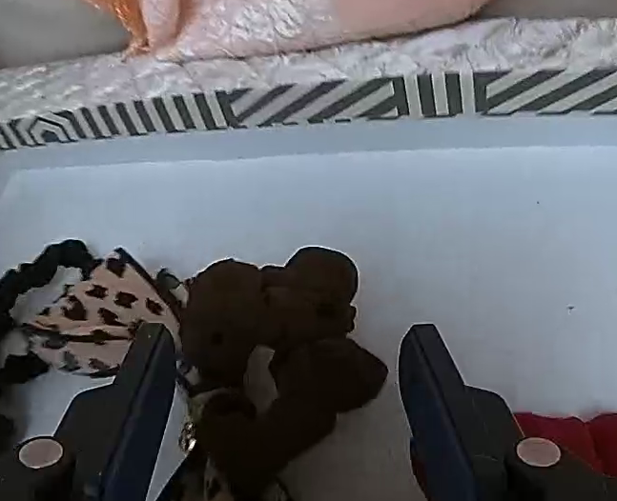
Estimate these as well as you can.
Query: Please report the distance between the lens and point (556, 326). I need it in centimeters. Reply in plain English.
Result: From where the picture was taken, point (556, 326) is about 17.0 cm away.
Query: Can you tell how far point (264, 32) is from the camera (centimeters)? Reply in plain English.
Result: The z-distance from the camera to point (264, 32) is 30.9 cm.
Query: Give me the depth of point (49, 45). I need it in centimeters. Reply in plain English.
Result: The z-distance from the camera to point (49, 45) is 43.0 cm.
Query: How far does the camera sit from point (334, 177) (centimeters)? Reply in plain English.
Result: The estimated depth of point (334, 177) from the camera is 23.1 cm.
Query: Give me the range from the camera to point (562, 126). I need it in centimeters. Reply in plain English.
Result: Seen from the camera, point (562, 126) lies at a depth of 20.3 cm.
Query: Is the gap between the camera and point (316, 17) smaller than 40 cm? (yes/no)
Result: Yes.
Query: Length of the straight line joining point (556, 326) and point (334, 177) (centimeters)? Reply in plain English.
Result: Straight-line distance, point (556, 326) to point (334, 177): 10.4 cm.
